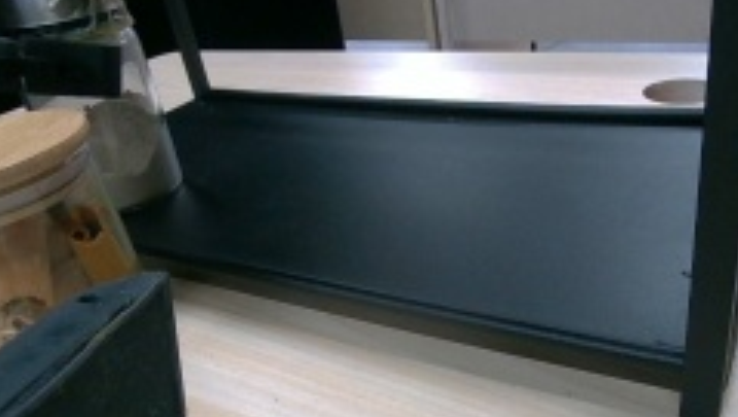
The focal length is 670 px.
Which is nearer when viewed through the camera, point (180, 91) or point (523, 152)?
point (523, 152)

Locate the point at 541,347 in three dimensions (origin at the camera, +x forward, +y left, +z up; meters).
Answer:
(0.263, -0.070, -0.056)

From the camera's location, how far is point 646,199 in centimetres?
34.7

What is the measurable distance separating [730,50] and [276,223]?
0.270 m

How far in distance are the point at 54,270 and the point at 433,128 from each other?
0.935 feet

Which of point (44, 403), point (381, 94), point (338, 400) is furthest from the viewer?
point (381, 94)

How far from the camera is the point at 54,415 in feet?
0.224

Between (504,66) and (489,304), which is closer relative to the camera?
(489,304)

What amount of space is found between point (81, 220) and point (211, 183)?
0.580 feet

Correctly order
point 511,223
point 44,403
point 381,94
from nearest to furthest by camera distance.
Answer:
point 44,403
point 511,223
point 381,94

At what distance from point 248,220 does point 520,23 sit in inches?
74.43

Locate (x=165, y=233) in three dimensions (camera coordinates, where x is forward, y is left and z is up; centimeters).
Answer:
(40.8, 11.9, -1.5)

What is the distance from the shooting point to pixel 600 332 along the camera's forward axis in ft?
0.843

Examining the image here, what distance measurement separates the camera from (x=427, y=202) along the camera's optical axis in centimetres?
38.7

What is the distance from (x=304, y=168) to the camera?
1.522ft

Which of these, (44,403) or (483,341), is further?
(483,341)

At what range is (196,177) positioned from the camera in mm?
483

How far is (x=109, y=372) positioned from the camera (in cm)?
7.8

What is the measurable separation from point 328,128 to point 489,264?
0.247m

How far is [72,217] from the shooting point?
0.946 feet

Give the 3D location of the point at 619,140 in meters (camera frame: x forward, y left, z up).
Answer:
(0.422, -0.161, 0.044)

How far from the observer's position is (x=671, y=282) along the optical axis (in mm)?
278

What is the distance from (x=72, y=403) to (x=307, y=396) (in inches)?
7.80
